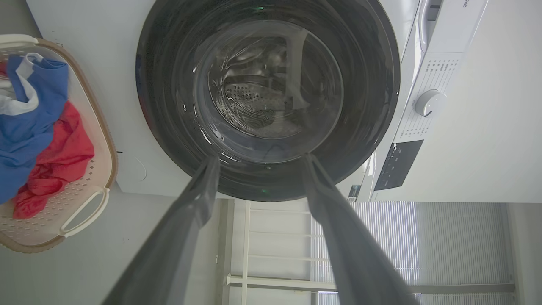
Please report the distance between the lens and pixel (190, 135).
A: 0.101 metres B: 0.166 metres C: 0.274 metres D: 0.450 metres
D
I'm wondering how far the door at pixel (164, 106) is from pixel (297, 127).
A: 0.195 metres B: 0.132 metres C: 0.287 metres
C
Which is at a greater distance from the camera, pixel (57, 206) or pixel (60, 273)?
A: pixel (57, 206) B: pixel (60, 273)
B
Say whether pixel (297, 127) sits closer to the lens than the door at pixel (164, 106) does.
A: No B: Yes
A
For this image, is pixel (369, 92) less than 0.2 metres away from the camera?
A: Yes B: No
B
